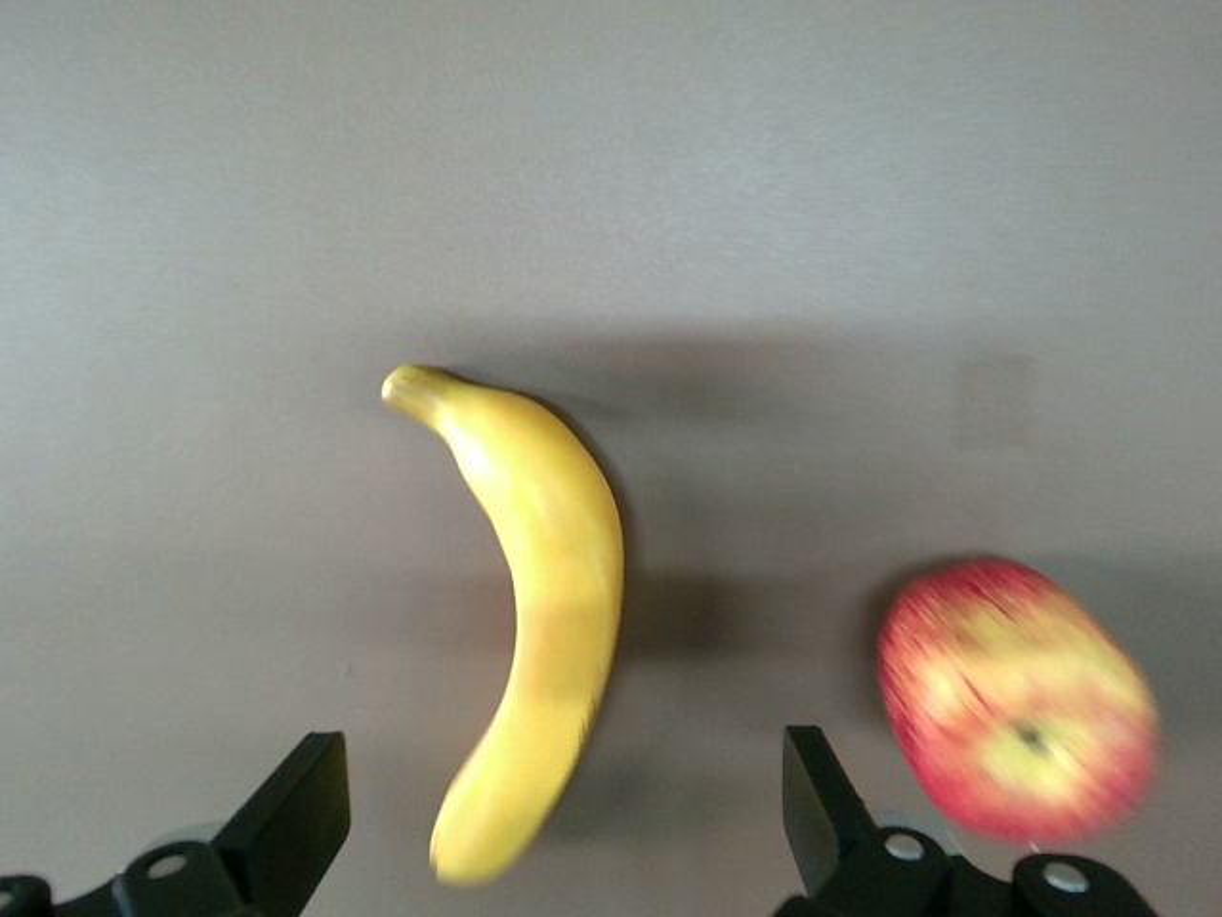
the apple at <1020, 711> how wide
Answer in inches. Best guess: 2.6 inches.
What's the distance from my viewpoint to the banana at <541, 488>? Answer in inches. The banana at <541, 488> sits about 9.1 inches away.
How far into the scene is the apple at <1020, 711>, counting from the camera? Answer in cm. Looks like 19.6 centimetres.
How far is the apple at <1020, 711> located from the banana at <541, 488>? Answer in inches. It's about 5.8 inches.
